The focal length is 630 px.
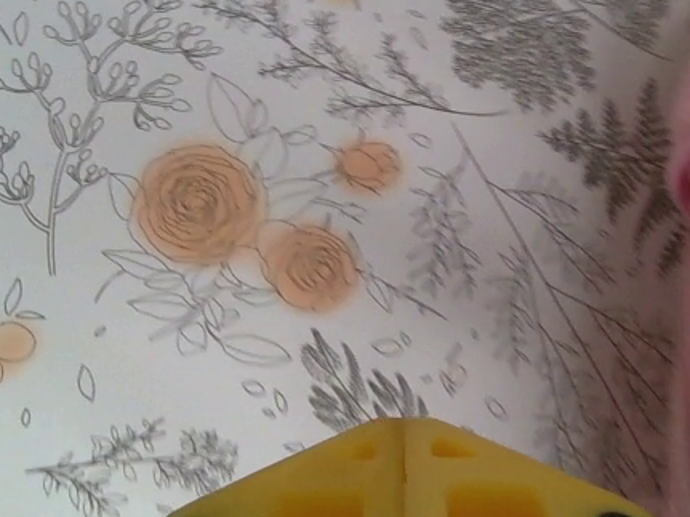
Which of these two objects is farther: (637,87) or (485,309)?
(637,87)

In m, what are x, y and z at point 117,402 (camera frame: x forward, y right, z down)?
(0.187, -0.065, 0.041)

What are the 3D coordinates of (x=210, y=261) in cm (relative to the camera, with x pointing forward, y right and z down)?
(19.7, -4.1, 0.1)

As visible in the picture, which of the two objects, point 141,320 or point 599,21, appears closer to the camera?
point 141,320

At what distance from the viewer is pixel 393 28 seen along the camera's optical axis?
21.8 centimetres

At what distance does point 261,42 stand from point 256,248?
72 mm

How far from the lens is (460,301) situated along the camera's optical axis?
203 mm

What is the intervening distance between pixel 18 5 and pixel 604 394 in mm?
231

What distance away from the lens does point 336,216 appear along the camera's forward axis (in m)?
0.20

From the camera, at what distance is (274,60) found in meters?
0.21

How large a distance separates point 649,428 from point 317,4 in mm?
184

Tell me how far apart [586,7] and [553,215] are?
0.283 feet

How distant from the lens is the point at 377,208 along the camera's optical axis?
206 millimetres

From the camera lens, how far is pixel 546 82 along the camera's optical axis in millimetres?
220

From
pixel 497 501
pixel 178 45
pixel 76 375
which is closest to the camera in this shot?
pixel 497 501

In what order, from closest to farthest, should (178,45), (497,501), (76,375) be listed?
(497,501), (76,375), (178,45)

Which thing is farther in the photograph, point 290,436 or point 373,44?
point 373,44

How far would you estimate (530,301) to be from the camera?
0.673 ft

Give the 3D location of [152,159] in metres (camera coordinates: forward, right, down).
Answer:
(0.201, -0.061, -0.032)

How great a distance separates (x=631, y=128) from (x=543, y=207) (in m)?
0.05

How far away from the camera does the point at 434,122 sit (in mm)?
213

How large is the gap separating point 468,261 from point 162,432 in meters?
0.11

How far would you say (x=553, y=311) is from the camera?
20.5cm
